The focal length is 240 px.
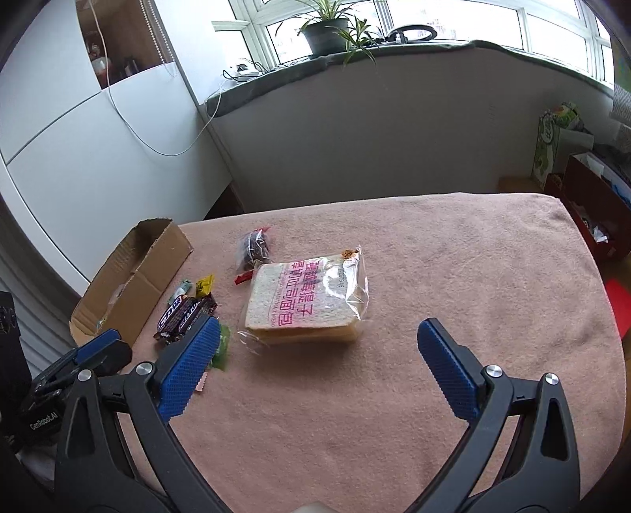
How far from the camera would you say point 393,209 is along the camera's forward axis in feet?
0.96

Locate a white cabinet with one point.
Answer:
[79,150]

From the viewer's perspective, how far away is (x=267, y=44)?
1.00 metres

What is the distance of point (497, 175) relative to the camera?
2.044ft

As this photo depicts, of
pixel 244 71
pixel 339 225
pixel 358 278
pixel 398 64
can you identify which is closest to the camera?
pixel 358 278

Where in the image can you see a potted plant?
(327, 35)

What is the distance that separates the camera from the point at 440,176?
2.250ft

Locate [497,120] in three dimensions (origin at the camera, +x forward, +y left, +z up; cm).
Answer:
(49.4, -53.5, 38.2)

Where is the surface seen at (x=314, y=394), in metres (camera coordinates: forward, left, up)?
(0.172, 0.002, -0.118)

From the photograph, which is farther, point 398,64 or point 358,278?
point 398,64

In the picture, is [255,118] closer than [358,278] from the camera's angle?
No

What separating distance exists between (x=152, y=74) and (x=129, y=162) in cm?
29.7

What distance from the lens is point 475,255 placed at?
0.21 meters

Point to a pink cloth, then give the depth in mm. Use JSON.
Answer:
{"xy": [473, 276], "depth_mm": 199}

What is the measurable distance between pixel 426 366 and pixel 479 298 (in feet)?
0.26

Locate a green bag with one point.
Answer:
(557, 130)

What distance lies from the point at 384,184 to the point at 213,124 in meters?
0.61

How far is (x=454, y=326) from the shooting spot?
175mm

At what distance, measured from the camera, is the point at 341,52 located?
522mm

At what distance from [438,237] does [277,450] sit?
25.9cm

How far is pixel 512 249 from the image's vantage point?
198 mm
